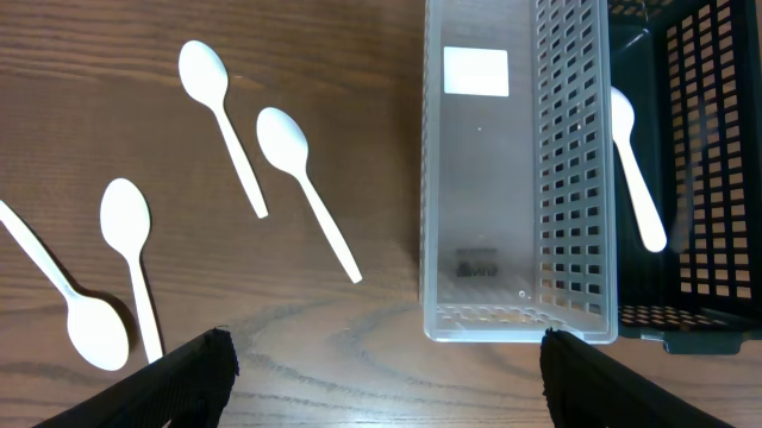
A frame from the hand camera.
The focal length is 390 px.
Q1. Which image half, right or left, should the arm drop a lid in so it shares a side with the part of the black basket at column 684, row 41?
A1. Right.

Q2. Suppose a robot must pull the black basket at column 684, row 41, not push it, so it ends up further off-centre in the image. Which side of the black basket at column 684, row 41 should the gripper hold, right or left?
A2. Right.

